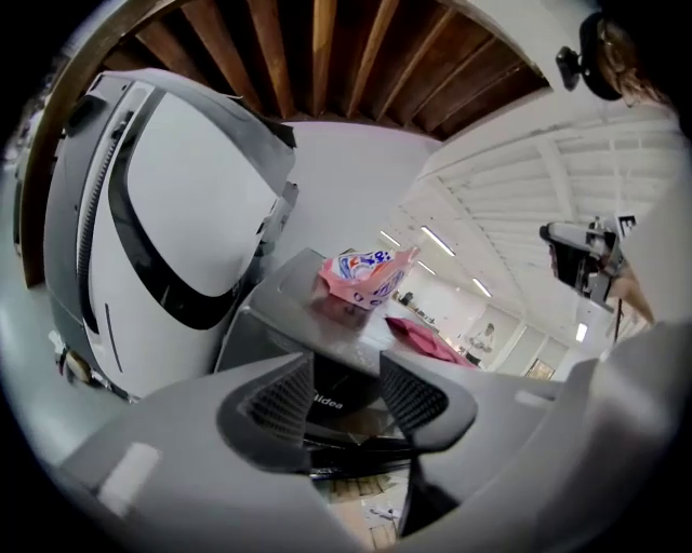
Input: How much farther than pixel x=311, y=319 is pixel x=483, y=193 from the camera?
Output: ~1489 mm
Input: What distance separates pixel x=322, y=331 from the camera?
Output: ~161 mm
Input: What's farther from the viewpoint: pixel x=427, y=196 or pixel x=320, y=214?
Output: pixel x=427, y=196
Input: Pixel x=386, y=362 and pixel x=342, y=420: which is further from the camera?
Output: pixel x=342, y=420
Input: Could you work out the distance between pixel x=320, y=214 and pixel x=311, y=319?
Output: ~1387 mm
